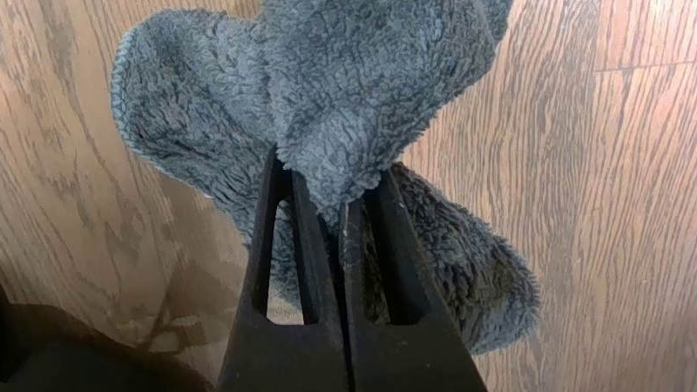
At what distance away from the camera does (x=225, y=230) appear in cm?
50.5

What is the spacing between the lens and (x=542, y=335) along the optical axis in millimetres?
596

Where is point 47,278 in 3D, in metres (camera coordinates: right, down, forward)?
(-0.290, 0.079, 0.510)

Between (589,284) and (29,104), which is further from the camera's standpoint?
(589,284)

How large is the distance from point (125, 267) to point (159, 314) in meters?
0.061

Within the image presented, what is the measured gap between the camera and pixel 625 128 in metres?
0.498

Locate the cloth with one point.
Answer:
(362, 28)

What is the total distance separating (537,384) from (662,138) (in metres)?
0.279

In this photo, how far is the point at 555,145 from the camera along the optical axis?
0.499m

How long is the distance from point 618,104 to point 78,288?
1.672 feet

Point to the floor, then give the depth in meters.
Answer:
[676, 201], 0.535 meters

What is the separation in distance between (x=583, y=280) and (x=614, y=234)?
2.08 inches

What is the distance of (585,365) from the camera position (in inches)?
24.22

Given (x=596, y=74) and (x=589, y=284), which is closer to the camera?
(x=596, y=74)

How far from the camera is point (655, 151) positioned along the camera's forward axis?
510mm

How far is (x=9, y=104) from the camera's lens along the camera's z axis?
43.1 cm

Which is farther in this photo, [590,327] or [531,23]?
[590,327]

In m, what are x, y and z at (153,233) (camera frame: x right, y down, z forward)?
(-0.180, 0.034, 0.499)

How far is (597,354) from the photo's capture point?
61.0cm
